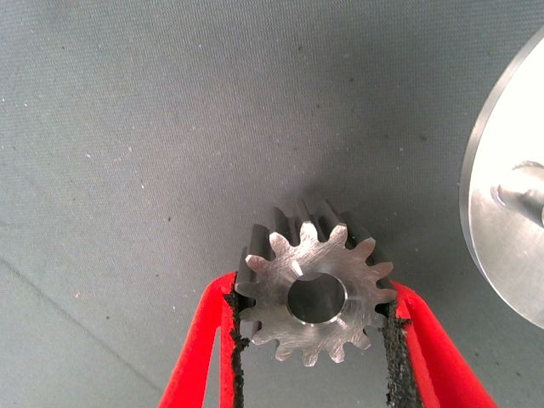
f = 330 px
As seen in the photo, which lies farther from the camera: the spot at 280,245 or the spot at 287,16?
The spot at 287,16.
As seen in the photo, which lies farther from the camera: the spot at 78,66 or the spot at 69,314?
The spot at 69,314.
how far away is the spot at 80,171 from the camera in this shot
Around 12.5 cm.
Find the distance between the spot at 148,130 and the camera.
Around 11.7 cm.
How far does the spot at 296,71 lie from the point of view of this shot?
Around 10.6 cm.
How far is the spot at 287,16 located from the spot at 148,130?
Around 6.0 cm.
